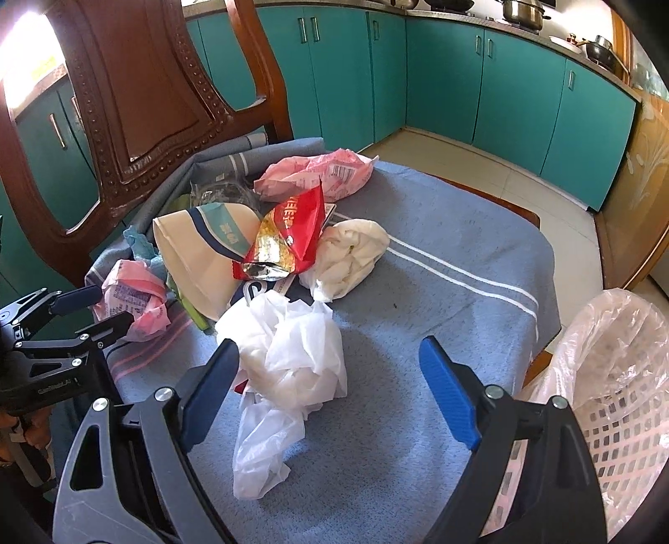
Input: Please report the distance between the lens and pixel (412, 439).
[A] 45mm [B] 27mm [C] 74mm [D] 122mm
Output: [D] 122mm
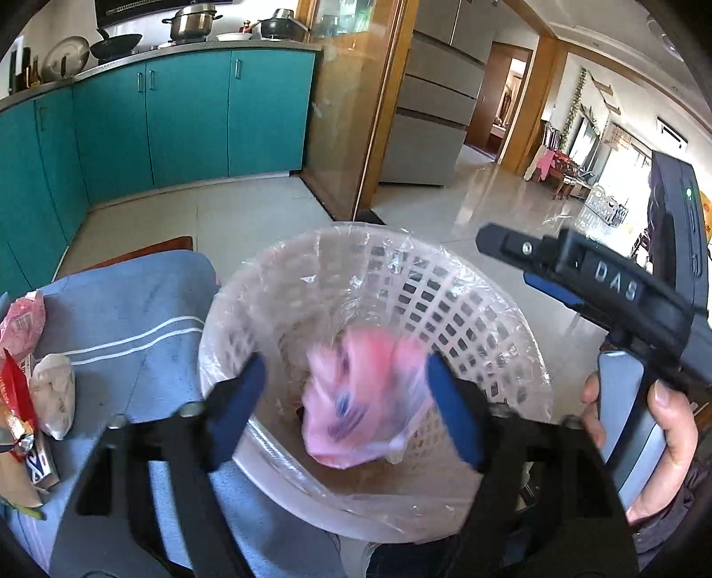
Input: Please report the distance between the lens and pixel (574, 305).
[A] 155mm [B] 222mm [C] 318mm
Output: [A] 155mm
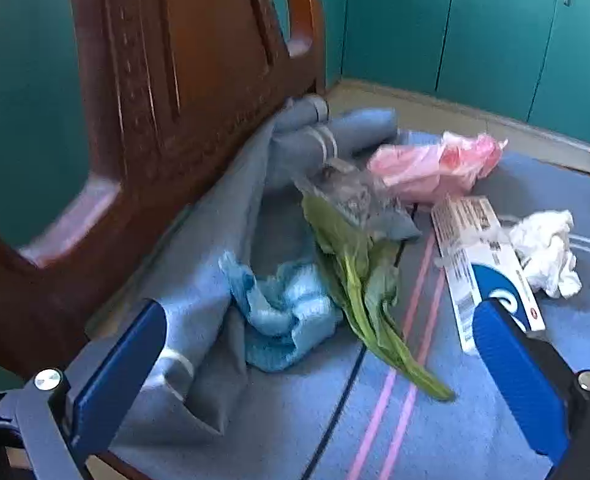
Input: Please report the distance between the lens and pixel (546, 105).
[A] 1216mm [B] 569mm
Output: [A] 1216mm
